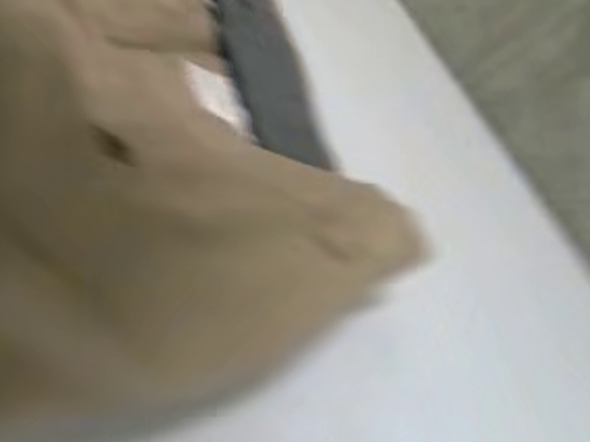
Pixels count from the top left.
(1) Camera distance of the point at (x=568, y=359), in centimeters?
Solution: That's 51.5 centimeters.
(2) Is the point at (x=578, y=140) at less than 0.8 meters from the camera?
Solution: Yes
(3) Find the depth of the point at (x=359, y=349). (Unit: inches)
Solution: The camera is 14.6 inches from the point at (x=359, y=349).
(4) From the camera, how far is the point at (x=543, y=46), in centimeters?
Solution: 63.5 centimeters.
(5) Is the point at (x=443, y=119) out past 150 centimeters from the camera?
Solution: No
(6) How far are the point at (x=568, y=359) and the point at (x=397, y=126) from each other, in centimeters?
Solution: Just about 16.5 centimeters.
